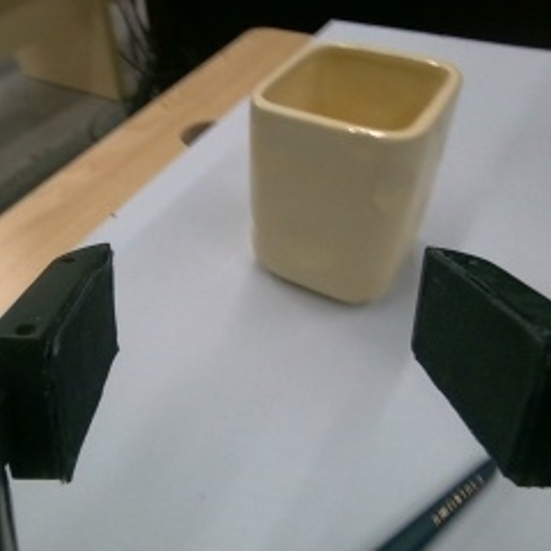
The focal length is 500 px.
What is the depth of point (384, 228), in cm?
23.5
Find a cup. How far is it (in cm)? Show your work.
Position in the image: (352, 106)
Edges: (302, 285), (367, 48)
Size in the image = √((367 − 302)² + (285 − 48)²) = 246 px
Real size ≈ 13.0 cm
Distance from the camera = focal length × real size ÷ size in the image = 500 × 13.0 ÷ 246 = 26.4 cm
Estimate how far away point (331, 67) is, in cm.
27.1
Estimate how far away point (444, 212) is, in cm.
33.3
